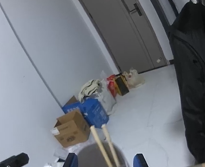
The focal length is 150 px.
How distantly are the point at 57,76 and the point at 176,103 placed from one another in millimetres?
1215

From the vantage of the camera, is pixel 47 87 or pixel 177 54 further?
pixel 47 87

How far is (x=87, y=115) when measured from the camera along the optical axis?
1320mm

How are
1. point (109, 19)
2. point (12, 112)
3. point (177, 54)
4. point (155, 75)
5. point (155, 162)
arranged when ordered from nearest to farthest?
point (177, 54) < point (155, 162) < point (12, 112) < point (155, 75) < point (109, 19)

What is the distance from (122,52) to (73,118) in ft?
5.58

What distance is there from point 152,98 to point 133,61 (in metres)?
1.13

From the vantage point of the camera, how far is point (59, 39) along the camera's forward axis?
175.2 cm

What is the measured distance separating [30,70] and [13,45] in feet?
1.01

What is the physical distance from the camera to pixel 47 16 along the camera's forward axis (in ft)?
5.54

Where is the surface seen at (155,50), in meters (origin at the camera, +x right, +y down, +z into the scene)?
(0.839, -0.568, 2.260)

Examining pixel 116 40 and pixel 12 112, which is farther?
pixel 116 40

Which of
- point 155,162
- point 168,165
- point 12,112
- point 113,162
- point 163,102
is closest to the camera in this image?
point 113,162

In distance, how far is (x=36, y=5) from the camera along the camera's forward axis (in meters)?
1.57

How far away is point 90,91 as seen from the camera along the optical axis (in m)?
1.50

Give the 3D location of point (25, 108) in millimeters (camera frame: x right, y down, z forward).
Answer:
(-642, 173, 1106)

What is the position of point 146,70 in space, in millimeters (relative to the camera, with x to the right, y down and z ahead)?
(742, -236, 2493)

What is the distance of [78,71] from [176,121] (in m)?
1.29

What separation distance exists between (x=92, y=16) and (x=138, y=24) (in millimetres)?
782

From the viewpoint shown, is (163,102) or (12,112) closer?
(12,112)

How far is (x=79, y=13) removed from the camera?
234.0 cm

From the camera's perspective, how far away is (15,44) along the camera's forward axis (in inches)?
47.57

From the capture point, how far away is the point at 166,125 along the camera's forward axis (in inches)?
41.00

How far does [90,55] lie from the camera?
2.23 m
